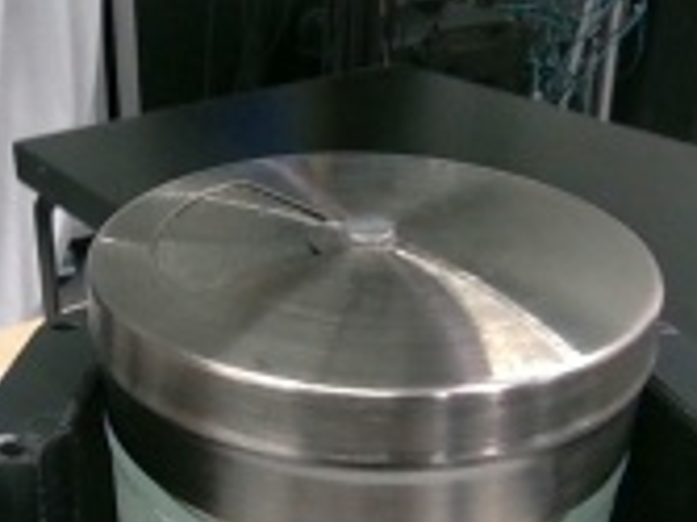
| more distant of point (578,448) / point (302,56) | point (302,56) |
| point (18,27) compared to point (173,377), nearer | point (173,377) |
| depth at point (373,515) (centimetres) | 6.6 |
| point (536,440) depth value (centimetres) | 6.8 |
